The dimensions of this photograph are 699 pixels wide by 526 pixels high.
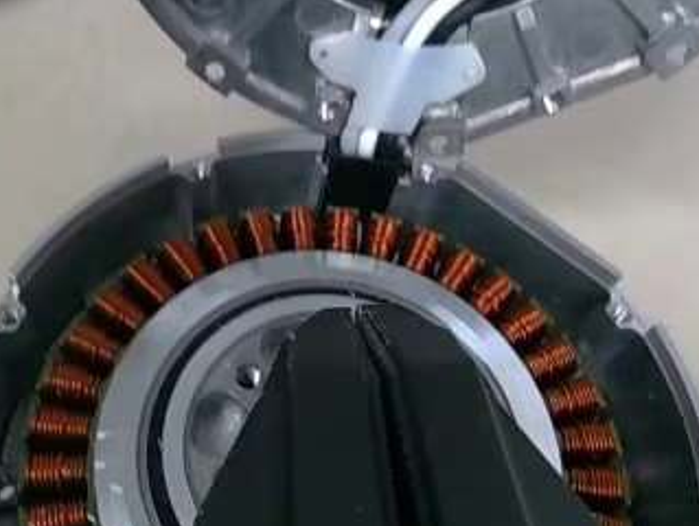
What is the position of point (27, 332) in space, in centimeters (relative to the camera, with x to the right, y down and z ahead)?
(-4.4, 0.9, 11.5)

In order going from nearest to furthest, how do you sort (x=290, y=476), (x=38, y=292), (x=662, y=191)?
(x=290, y=476)
(x=38, y=292)
(x=662, y=191)

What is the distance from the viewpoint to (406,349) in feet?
0.28

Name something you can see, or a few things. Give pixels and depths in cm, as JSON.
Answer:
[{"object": "motor housing", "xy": [69, 439], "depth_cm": 11.1}]

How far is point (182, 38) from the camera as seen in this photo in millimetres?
122

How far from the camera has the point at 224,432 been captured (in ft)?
0.37

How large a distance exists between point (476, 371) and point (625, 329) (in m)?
0.06

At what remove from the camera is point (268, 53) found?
12.5 cm

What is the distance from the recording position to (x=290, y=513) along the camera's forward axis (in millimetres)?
65

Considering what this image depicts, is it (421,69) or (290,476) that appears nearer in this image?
(290,476)

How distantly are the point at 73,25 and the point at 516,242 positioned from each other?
105 mm

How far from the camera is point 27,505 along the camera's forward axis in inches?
4.17

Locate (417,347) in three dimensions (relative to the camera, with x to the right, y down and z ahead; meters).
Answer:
(0.006, 0.008, 0.086)

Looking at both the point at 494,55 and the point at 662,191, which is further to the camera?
the point at 662,191

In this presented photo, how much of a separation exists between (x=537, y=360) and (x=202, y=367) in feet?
0.16

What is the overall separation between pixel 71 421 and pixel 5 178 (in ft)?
0.21

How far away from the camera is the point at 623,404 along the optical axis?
12.9cm

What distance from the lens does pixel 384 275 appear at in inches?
5.10
